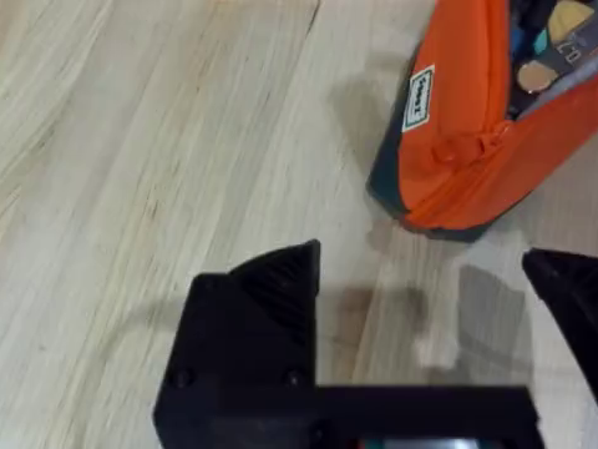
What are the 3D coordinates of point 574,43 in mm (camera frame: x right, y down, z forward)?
(172, -113, 276)

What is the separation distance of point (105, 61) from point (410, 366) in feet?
0.925

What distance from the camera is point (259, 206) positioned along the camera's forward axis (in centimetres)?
28.9

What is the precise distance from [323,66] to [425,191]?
127 millimetres

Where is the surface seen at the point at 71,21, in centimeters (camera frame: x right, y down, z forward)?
(-15.8, -14.1, 32.6)

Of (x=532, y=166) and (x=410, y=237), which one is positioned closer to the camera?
(x=532, y=166)

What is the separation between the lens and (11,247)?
28.4 cm

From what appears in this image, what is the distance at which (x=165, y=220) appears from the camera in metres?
0.287

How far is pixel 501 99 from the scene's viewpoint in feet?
0.690

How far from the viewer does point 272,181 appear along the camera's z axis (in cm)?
29.4

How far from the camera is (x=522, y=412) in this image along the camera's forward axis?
0.097 m

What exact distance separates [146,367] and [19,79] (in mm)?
210

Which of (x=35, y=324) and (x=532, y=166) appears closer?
(x=532, y=166)

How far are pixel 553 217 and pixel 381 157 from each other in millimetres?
119

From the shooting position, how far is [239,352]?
0.134 metres

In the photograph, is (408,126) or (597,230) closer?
(408,126)

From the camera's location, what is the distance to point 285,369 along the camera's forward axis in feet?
0.418

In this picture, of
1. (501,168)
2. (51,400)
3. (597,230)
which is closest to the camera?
(501,168)

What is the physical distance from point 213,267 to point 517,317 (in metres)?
0.188

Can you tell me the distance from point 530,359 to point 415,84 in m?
0.178

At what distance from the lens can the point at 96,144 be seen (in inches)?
11.86

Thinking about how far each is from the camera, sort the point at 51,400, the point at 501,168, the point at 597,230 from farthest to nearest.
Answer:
the point at 597,230 > the point at 51,400 > the point at 501,168

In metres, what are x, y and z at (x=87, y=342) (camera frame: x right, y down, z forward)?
(-0.122, 0.068, 0.268)
